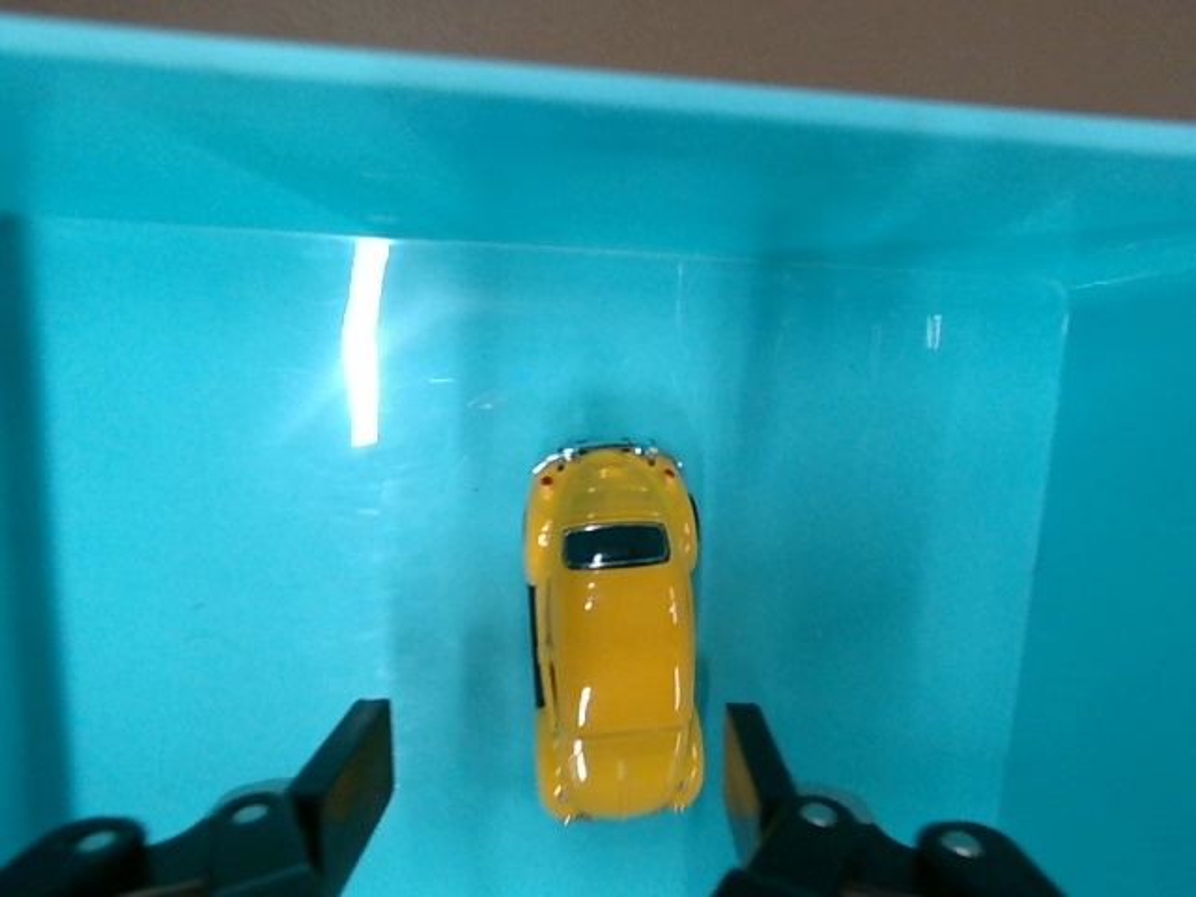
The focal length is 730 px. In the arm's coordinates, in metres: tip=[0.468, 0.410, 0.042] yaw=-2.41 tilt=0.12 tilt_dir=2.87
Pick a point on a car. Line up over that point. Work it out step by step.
Car: pixel (612, 636)
Where the gripper would land: (558, 708)
Offset right in the image ≈ 0.014 m
Offset up in the image ≈ 0.018 m
Image right, in the arm's axes = (cos(yaw), sin(yaw)) = (cos(-2.41), sin(-2.41)) = (-0.744, -0.668)
Image up, in the arm's axes = (-sin(yaw), cos(yaw)) = (0.668, -0.744)
Move = offset right × image right + offset up × image up = 0.014 × (-0.744, -0.668) + 0.018 × (0.668, -0.744) = (0.002, -0.023) m
Target = tip + move = (0.468, 0.410) + (0.002, -0.023) = (0.470, 0.387) m
Length of the move = √(0.002² + (-0.023)²) = 0.023 m
Lined up already (within 0.02 m)? 0.023 ≥ 0.02, so no
